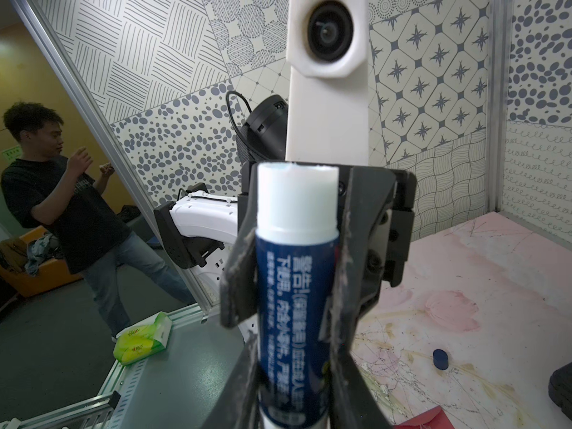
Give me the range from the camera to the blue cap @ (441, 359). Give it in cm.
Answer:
About 46.2 centimeters.
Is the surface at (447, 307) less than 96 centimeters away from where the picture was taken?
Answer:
Yes.
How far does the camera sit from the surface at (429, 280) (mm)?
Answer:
About 637 millimeters.
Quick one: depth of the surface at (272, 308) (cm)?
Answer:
About 6.5 centimeters.
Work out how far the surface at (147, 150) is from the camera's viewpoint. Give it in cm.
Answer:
About 62.2 centimeters.
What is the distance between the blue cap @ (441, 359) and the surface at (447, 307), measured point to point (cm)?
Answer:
About 13.9 centimeters.
